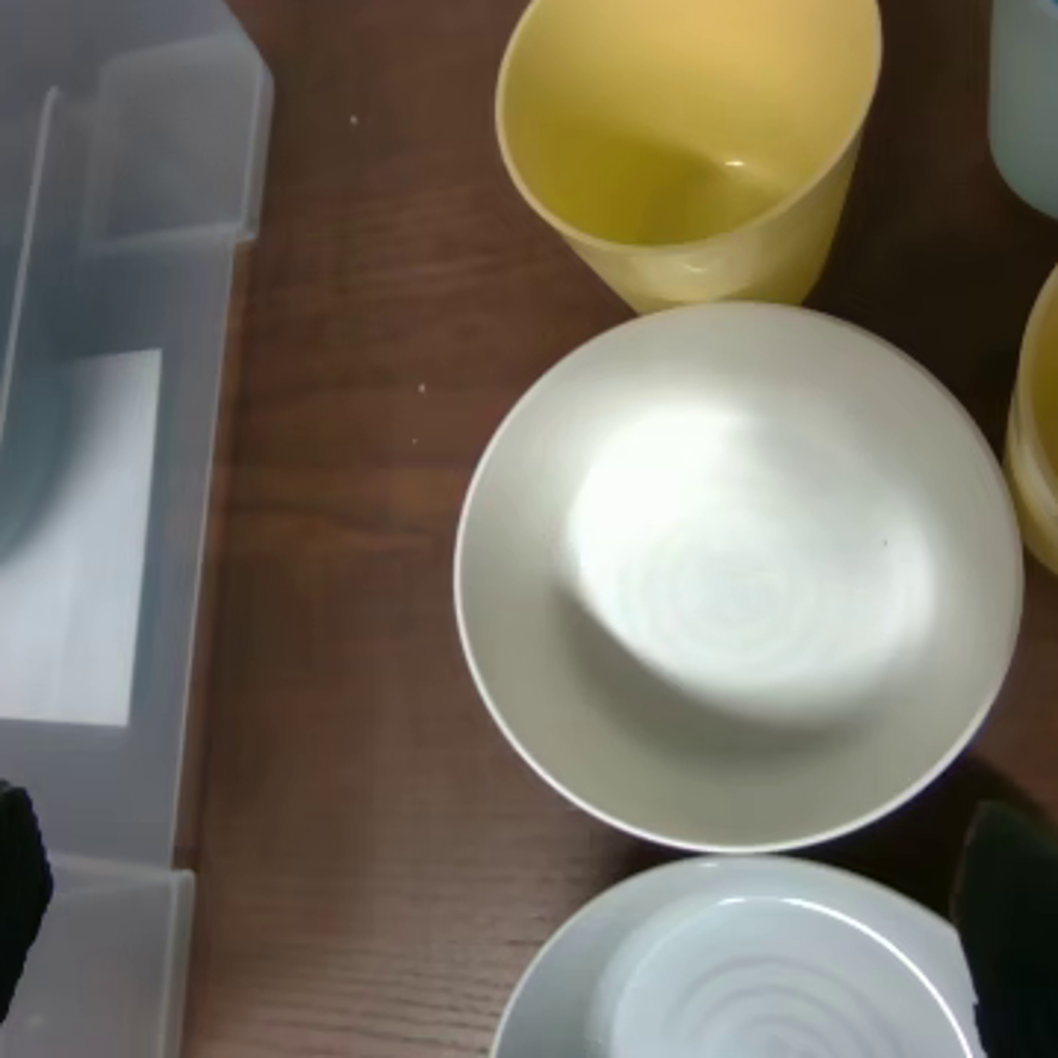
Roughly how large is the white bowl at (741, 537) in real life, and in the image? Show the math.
Actual size: about 11.8 cm
Opposite edges: (455, 577), (1021, 577)
Size in pixels = 1021 - 455 = 566 px
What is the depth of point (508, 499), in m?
0.235
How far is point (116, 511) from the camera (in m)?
0.315
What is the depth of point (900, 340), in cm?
24.4
